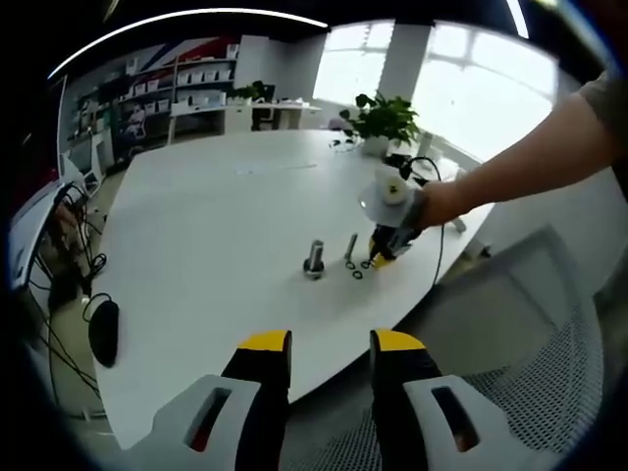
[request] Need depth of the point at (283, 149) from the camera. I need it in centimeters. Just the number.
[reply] 85.1
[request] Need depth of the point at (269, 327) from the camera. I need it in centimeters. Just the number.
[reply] 26.6
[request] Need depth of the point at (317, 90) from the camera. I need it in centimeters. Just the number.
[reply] 365.9
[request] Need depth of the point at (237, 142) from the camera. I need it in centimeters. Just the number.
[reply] 86.0
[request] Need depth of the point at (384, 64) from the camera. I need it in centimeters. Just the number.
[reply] 234.3
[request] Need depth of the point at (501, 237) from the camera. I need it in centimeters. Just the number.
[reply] 177.4
